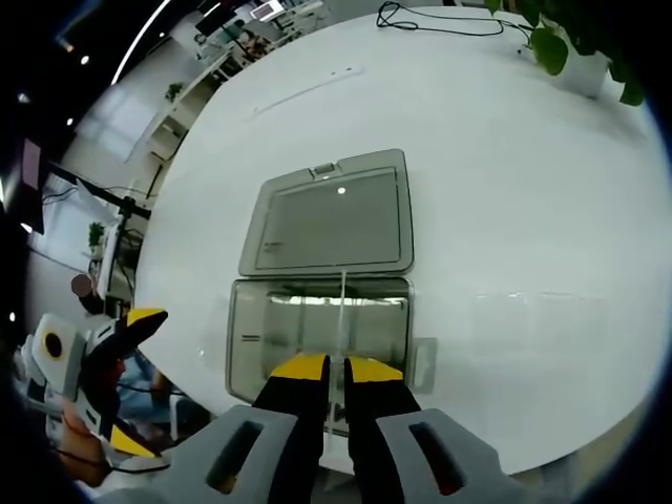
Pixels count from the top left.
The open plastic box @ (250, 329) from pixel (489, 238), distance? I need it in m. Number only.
0.240
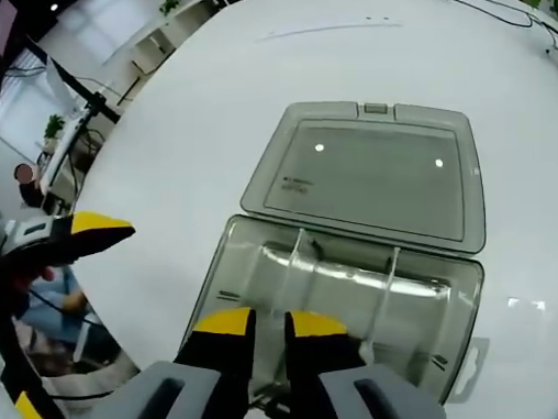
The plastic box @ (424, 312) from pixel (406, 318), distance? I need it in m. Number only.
0.013
